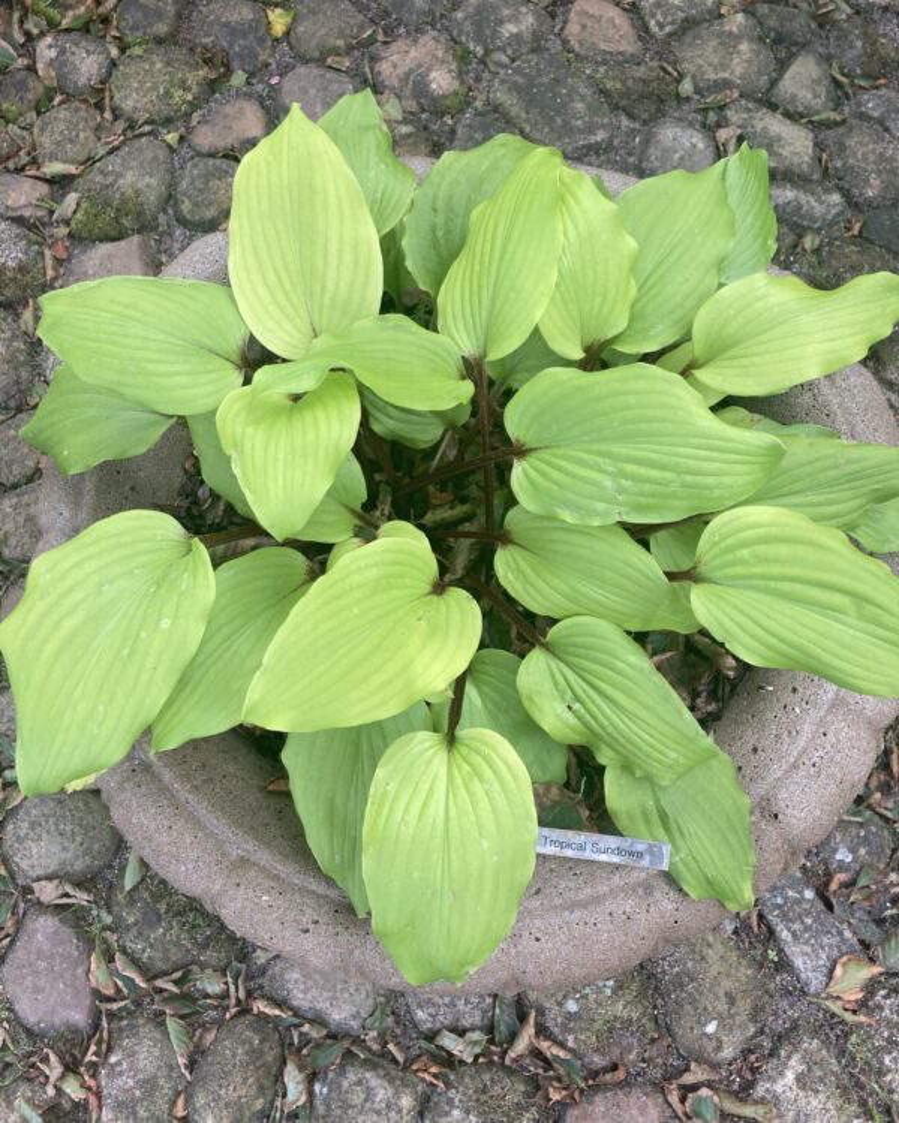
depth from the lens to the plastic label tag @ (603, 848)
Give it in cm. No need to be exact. Roughly 82 centimeters from the viewpoint.
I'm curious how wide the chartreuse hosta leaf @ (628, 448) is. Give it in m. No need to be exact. Best guess: 0.08 meters.
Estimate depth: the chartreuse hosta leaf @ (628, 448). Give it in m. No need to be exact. Approximately 0.77 meters.
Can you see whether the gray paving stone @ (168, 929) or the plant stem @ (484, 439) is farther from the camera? The gray paving stone, it's more distant.
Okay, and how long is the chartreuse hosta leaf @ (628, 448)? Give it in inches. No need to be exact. About 5 inches.
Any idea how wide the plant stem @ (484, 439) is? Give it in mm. 4 millimeters, roughly.
